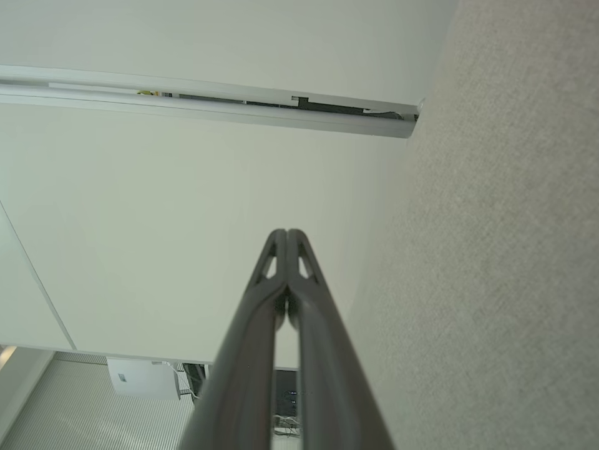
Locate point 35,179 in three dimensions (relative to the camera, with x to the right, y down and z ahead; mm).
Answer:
(-700, -120, 771)

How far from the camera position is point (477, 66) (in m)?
0.234

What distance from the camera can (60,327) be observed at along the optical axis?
1.125 m

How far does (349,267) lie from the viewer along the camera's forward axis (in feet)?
2.928

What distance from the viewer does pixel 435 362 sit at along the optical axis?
25.5cm

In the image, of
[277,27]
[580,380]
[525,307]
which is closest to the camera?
[580,380]

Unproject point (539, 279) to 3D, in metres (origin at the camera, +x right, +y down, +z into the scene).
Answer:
(0.126, 0.028, 0.162)

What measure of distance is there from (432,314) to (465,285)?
0.055 m

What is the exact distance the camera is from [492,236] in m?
0.200

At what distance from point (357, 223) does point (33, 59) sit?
32.25 inches

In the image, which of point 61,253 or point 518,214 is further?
point 61,253

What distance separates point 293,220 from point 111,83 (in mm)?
513

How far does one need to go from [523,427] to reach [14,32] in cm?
95.6

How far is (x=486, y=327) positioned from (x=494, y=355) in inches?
0.69

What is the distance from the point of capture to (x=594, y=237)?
0.134m

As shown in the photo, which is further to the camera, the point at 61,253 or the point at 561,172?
the point at 61,253

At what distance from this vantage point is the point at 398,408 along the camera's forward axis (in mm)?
320

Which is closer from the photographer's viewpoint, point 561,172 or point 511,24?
point 561,172

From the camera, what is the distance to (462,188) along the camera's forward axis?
23.8 centimetres

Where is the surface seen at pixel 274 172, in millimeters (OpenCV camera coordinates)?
(-62, -127, 730)

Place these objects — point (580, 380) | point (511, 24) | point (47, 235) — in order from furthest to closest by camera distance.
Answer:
point (47, 235), point (511, 24), point (580, 380)

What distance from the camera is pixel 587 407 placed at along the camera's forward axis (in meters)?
0.131

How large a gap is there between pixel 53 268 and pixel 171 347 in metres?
0.490
